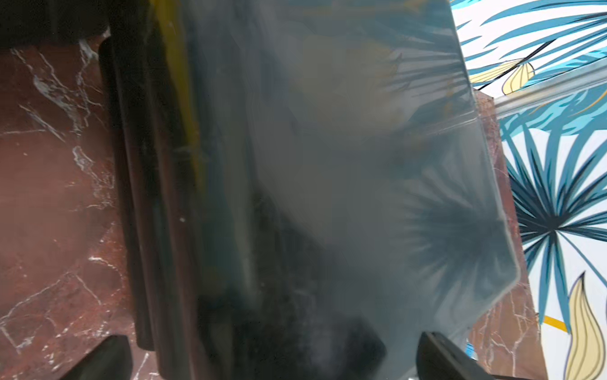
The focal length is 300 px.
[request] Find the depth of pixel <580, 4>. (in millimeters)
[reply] Approx. 476 millimeters.
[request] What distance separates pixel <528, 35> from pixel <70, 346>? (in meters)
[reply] Approx. 0.713 meters.
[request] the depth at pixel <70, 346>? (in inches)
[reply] Approx. 7.5 inches.
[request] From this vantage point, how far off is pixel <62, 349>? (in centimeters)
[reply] Approx. 18.8 centimeters.
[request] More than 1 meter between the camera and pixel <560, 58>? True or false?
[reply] False.
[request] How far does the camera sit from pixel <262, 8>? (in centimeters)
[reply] Approx. 10.9 centimeters.
